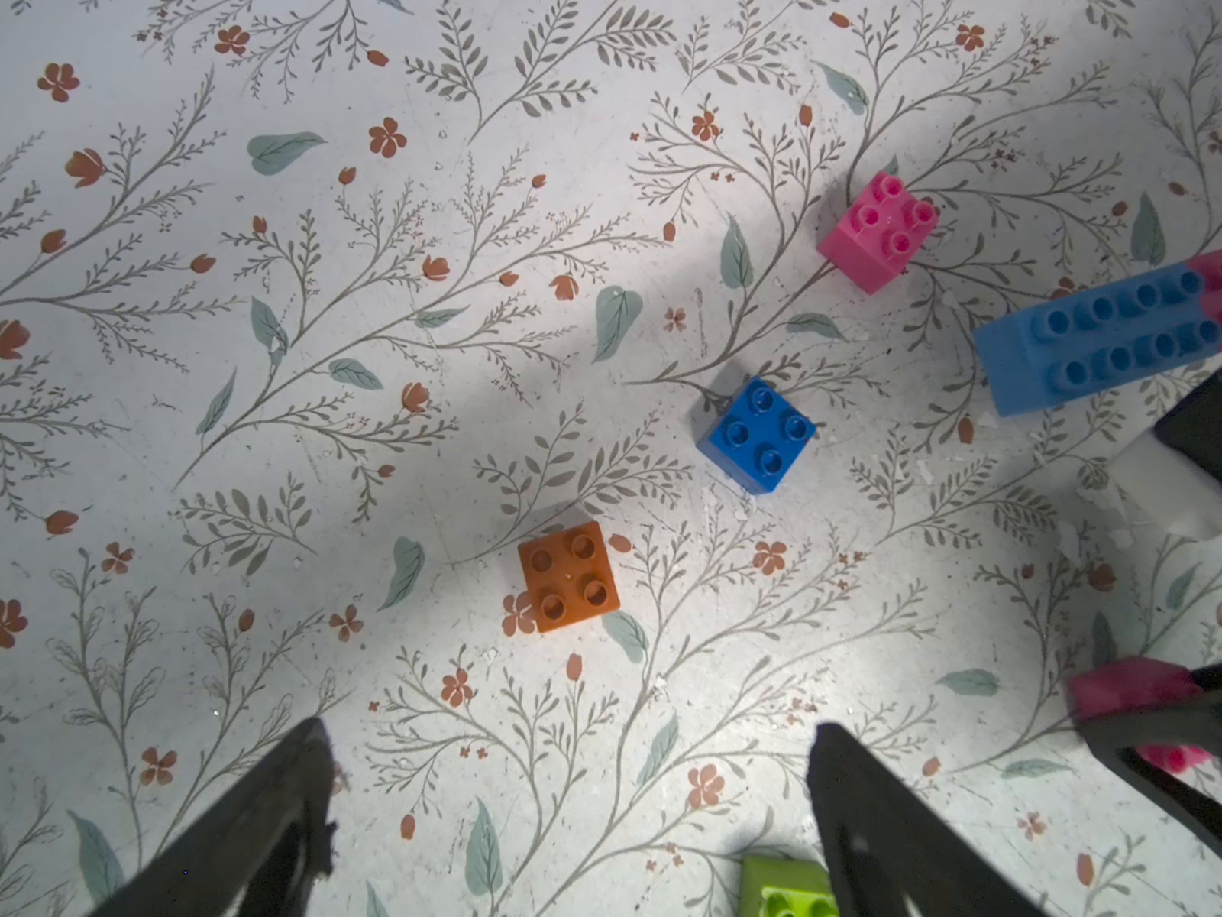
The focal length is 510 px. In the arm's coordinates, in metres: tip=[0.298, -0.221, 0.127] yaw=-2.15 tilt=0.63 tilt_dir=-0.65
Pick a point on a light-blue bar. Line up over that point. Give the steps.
Light-blue bar: pixel (1100, 341)
Going straight down, the gripper lands at: (572, 641)
Gap right in the picture: about 0.173 m
Gap up in the picture: about 0.096 m
Picture right, in the arm's axes = (cos(yaw), sin(yaw)) = (cos(-2.15), sin(-2.15)) = (-0.547, -0.837)
Picture up, in the arm's axes = (-sin(yaw), cos(yaw)) = (0.837, -0.547)
Move = gap right * picture right + gap up * picture up = 0.173 * (-0.547, -0.837) + 0.096 * (0.837, -0.547) = (-0.014, -0.197) m
Target = tip + move = (0.298, -0.221) + (-0.014, -0.197) = (0.284, -0.418) m
Distance to move = sqrt((-0.014)^2 + (-0.197)^2) = 0.197 m
Lined up before the move (within 0.02 m)? 0.197 >= 0.02, so no
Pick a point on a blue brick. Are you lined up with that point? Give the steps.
Blue brick: pixel (757, 433)
Going straight down, the gripper lands at: (572, 641)
Gap right in the picture: about 0.071 m
Gap up in the picture: about 0.075 m
Picture right, in the arm's axes = (cos(yaw), sin(yaw)) = (cos(-2.15), sin(-2.15)) = (-0.547, -0.837)
Picture up, in the arm's axes = (-sin(yaw), cos(yaw)) = (0.837, -0.547)
Move = gap right * picture right + gap up * picture up = 0.071 * (-0.547, -0.837) + 0.075 * (0.837, -0.547) = (0.024, -0.100) m
Target = tip + move = (0.298, -0.221) + (0.024, -0.100) = (0.322, -0.321) m
Distance to move = sqrt(0.024^2 + (-0.100)^2) = 0.103 m
Lined up (within 0.02 m)? 0.103 >= 0.02, so no
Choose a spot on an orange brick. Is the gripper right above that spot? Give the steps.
Orange brick: pixel (569, 575)
Going straight down, the gripper lands at: (572, 641)
Gap right in the picture: about -0.001 m
Gap up in the picture: about 0.026 m
Picture right, in the arm's axes = (cos(yaw), sin(yaw)) = (cos(-2.15), sin(-2.15)) = (-0.547, -0.837)
Picture up, in the arm's axes = (-sin(yaw), cos(yaw)) = (0.837, -0.547)
Move = gap right * picture right + gap up * picture up = -0.001 * (-0.547, -0.837) + 0.026 * (0.837, -0.547) = (0.022, -0.013) m
Target = tip + move = (0.298, -0.221) + (0.022, -0.013) = (0.320, -0.234) m
Distance to move = sqrt(0.022^2 + (-0.013)^2) = 0.026 m
Lined up (within 0.02 m)? 0.026 >= 0.02, so no
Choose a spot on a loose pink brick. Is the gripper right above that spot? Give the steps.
Loose pink brick: pixel (879, 229)
Going straight down, the gripper lands at: (572, 641)
Gap right in the picture: about 0.127 m
Gap up in the picture: about 0.155 m
Picture right, in the arm's axes = (cos(yaw), sin(yaw)) = (cos(-2.15), sin(-2.15)) = (-0.547, -0.837)
Picture up, in the arm's axes = (-sin(yaw), cos(yaw)) = (0.837, -0.547)
Move = gap right * picture right + gap up * picture up = 0.127 * (-0.547, -0.837) + 0.155 * (0.837, -0.547) = (0.060, -0.191) m
Target = tip + move = (0.298, -0.221) + (0.060, -0.191) = (0.358, -0.412) m
Distance to move = sqrt(0.060^2 + (-0.191)^2) = 0.200 m
Lined up (within 0.02 m)? 0.200 >= 0.02, so no
